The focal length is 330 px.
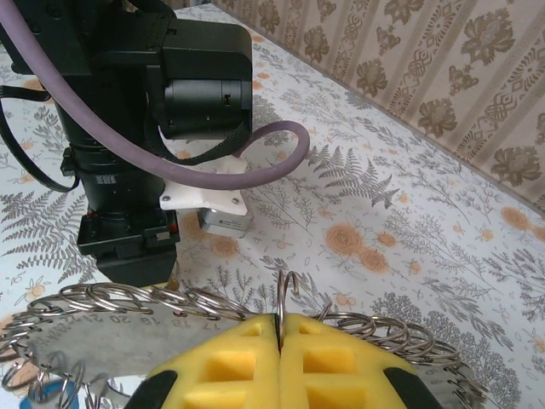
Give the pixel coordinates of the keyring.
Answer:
(230, 304)

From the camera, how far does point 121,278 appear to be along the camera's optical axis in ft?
0.843

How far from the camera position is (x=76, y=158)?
0.212 m

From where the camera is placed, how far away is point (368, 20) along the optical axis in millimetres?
572

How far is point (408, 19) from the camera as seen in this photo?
524 millimetres

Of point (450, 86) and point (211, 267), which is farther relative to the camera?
point (450, 86)

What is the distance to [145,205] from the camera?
24.0cm

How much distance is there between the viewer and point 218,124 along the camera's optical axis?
20.2 centimetres

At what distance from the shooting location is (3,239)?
340 millimetres

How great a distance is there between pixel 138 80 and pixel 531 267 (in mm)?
488

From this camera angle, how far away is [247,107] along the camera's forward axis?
0.650 ft

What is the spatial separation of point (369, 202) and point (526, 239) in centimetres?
22.1

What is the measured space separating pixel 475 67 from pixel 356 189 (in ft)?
0.862

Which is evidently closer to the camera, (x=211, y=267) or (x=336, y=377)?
(x=336, y=377)

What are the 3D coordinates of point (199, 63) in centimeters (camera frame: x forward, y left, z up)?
(18.2, 4.1, 7.7)

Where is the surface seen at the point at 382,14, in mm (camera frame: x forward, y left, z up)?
(550, -180, 316)

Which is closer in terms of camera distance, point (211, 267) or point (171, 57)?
point (171, 57)

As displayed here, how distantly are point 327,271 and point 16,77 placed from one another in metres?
0.544
